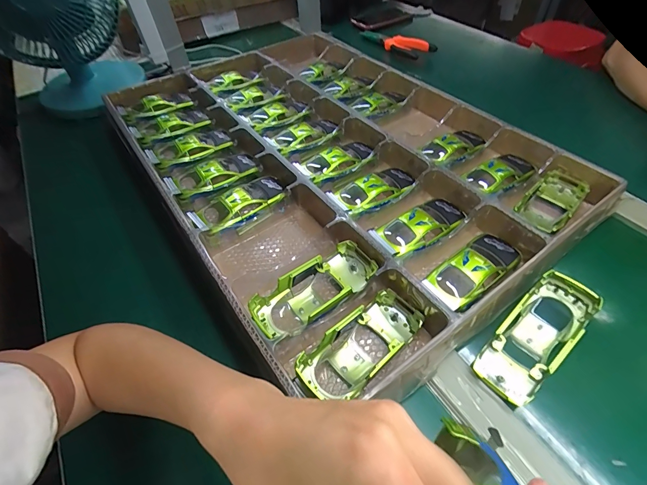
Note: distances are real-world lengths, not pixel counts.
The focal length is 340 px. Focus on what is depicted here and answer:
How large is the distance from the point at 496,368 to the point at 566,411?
6.2 centimetres

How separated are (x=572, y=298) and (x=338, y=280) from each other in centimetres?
23.4

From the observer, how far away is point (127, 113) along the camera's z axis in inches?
21.97

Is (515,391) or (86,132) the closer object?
(515,391)

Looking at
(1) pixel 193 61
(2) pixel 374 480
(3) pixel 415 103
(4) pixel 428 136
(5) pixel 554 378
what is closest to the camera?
(2) pixel 374 480

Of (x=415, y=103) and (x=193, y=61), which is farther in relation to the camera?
(x=193, y=61)

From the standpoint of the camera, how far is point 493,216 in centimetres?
39.8

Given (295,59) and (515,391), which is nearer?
(515,391)

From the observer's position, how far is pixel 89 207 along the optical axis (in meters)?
0.875

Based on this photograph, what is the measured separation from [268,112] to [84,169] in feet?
1.683

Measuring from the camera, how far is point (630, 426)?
11.38 inches

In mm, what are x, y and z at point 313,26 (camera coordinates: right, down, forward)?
(-26, -536, 848)

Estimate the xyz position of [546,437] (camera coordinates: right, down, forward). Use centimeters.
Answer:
(18.7, 16.3, 28.6)

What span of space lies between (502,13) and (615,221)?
243.6cm

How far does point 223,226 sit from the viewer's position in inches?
15.99

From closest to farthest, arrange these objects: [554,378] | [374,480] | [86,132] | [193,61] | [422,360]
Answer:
[374,480], [422,360], [554,378], [86,132], [193,61]

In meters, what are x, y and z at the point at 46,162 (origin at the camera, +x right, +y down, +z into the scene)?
(-0.627, -0.180, 0.773)

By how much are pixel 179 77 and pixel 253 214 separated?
386 millimetres

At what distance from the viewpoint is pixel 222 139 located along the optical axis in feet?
1.723

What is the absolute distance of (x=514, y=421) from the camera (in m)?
0.294

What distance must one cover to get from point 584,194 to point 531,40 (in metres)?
1.422

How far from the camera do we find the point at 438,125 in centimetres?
52.8

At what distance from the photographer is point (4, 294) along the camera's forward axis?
3.147 feet
